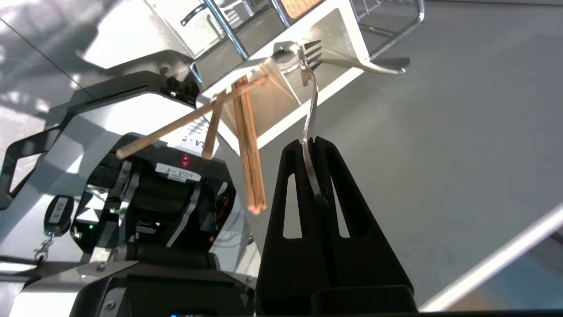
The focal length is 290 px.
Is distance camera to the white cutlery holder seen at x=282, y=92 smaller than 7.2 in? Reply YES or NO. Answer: NO.
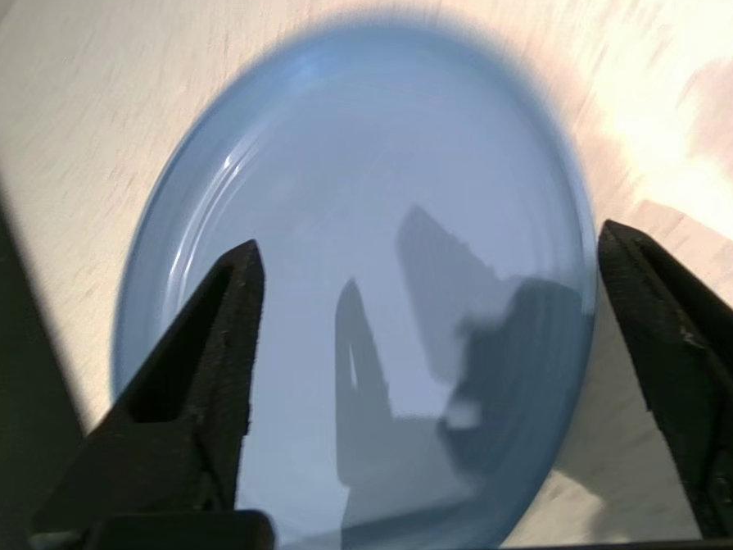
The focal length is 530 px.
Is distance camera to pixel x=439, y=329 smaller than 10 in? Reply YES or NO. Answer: YES.
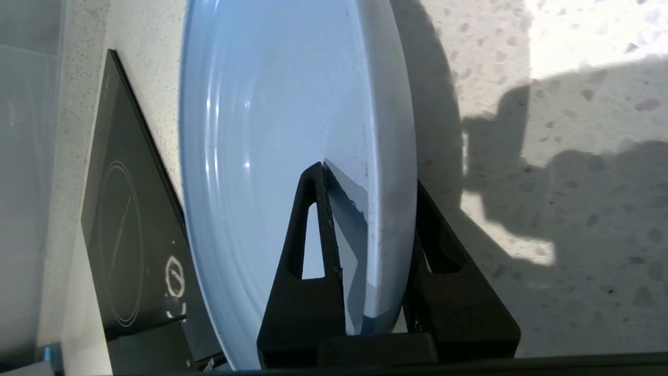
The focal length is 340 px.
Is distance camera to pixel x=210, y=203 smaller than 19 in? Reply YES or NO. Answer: YES.
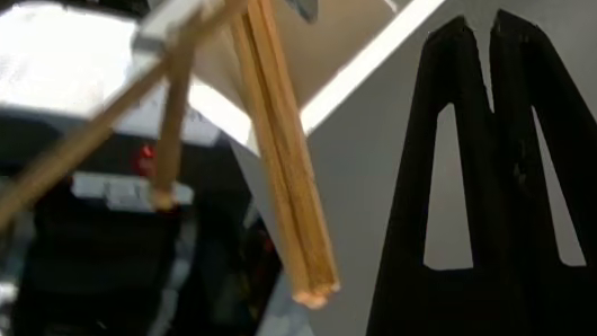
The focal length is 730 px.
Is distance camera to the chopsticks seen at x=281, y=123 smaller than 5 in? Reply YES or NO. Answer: NO.
